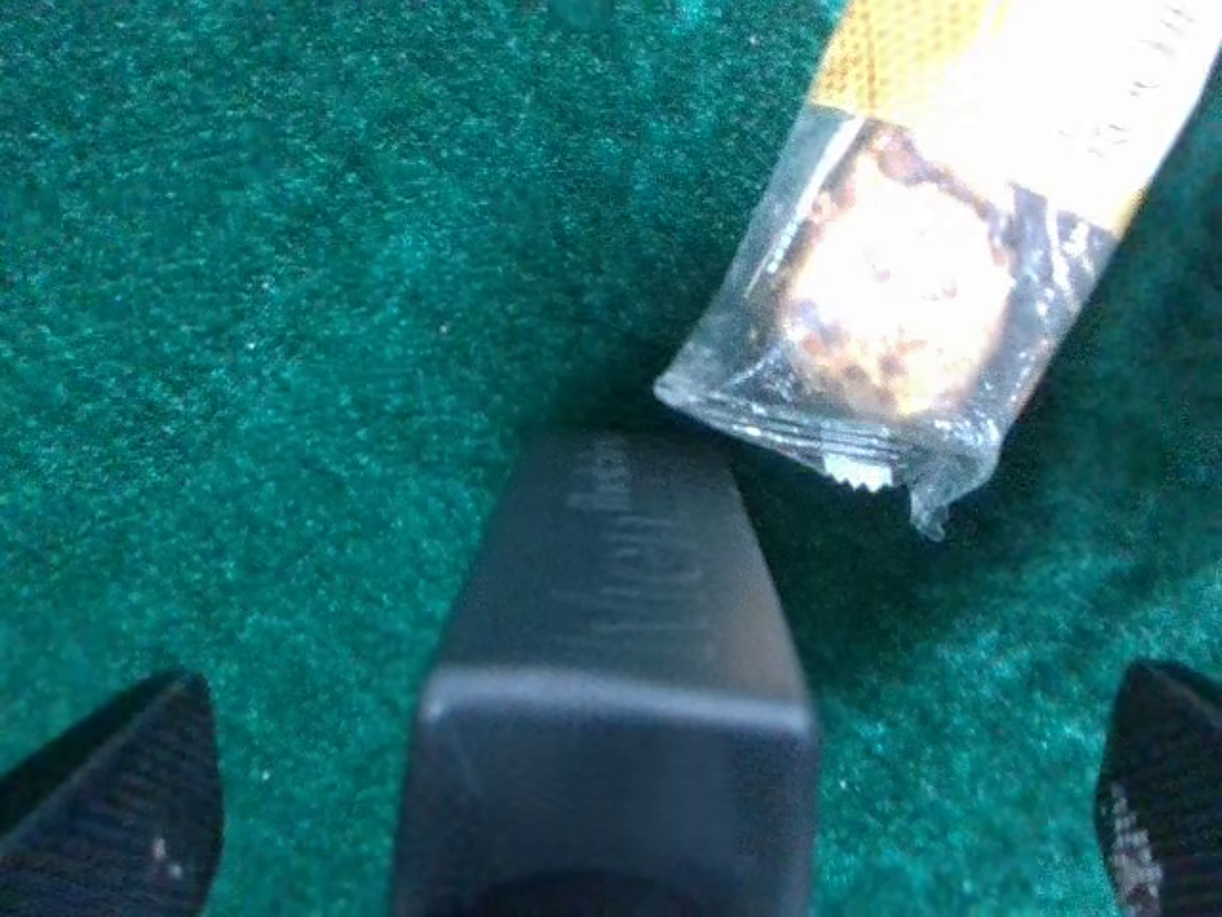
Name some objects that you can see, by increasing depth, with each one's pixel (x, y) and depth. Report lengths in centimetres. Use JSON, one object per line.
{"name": "black plastic box", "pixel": [617, 713], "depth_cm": 9.4}
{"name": "wrapped snack bar", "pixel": [953, 184], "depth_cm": 15.4}

